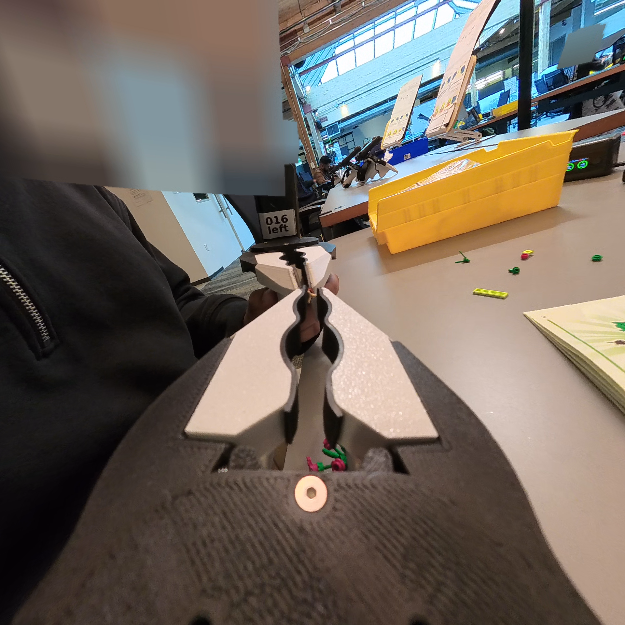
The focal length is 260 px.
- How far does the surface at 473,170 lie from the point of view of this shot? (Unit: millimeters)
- Roughly 398 millimeters.
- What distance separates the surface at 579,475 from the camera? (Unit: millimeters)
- Roughly 132 millimeters.
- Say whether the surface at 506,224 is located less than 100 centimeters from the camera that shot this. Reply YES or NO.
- YES.
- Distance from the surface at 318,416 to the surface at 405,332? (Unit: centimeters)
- Roughly 12.8 centimeters.
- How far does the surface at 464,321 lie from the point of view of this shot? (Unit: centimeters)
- Roughly 26.3 centimeters.
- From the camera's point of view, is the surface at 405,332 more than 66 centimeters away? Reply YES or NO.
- NO.
